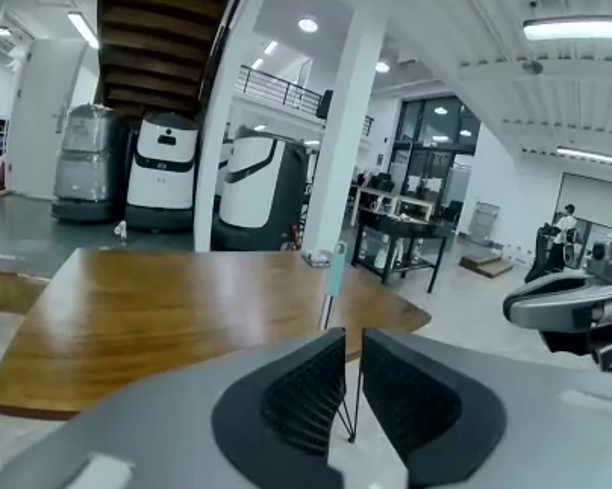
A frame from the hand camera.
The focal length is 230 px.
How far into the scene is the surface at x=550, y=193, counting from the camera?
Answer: 299 centimeters
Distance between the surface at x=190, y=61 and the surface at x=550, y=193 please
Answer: 648 centimeters
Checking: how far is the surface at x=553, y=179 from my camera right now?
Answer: 288 centimeters
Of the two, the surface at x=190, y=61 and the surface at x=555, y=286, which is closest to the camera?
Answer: The surface at x=555, y=286
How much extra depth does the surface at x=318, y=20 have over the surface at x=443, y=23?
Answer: 245 centimeters
